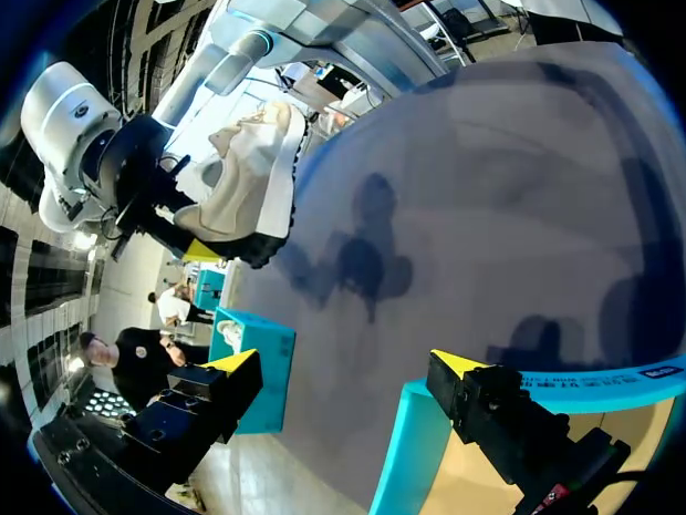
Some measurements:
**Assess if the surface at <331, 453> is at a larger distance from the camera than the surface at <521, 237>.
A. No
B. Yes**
B.

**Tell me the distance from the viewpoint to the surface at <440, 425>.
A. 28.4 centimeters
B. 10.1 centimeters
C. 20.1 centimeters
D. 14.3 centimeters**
C.

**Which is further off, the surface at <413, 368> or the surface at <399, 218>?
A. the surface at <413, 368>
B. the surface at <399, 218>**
B.

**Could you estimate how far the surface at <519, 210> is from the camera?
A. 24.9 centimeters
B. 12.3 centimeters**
A.

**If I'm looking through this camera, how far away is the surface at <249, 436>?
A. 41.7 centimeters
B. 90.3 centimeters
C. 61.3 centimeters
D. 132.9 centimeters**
C.

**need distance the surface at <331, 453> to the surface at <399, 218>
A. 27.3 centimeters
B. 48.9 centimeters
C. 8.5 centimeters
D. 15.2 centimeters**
B.

